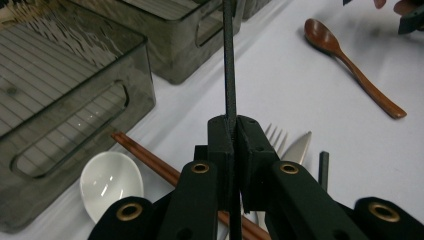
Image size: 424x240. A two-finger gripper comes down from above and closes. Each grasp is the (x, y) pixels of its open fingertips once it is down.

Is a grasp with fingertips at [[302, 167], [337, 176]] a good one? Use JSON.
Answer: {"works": true}

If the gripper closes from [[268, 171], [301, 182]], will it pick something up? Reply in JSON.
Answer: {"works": false, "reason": "misses"}

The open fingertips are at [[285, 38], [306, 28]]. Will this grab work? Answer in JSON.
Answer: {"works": false, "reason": "finger_hits_object"}

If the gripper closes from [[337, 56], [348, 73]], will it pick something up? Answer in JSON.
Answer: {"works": false, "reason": "too_narrow"}

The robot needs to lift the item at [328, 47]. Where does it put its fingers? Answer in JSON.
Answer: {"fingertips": [[334, 73], [354, 59]]}

